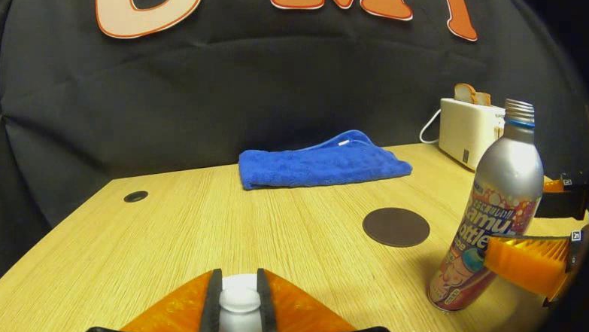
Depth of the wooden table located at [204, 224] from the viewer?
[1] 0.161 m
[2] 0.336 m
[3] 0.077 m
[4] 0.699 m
2
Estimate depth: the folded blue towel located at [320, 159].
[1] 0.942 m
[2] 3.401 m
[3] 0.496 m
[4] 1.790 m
3
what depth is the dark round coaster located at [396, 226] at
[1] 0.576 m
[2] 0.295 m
2
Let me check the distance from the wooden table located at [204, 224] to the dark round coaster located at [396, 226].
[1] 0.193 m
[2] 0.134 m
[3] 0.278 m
3
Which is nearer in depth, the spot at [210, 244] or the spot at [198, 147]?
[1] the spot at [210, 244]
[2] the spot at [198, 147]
1
